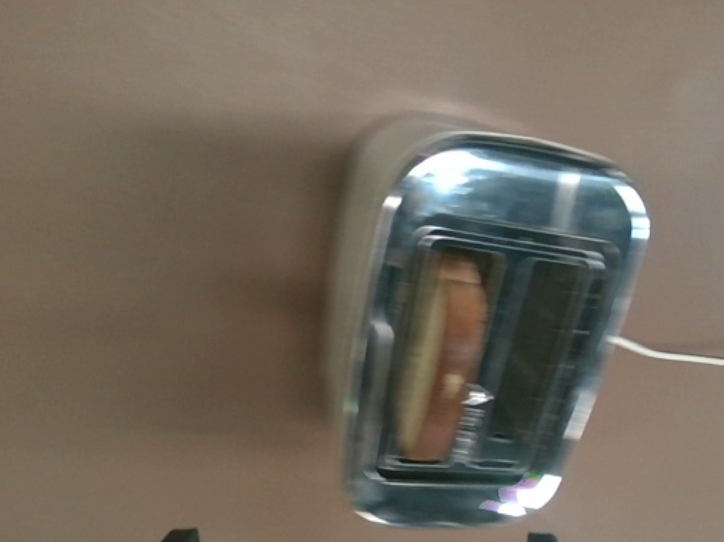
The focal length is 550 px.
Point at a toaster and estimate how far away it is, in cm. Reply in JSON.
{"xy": [496, 328], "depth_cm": 31.6}
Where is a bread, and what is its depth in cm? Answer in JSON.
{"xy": [440, 358], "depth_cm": 27.5}
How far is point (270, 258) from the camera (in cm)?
45.3
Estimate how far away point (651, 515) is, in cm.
67.1
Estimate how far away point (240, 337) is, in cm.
47.7
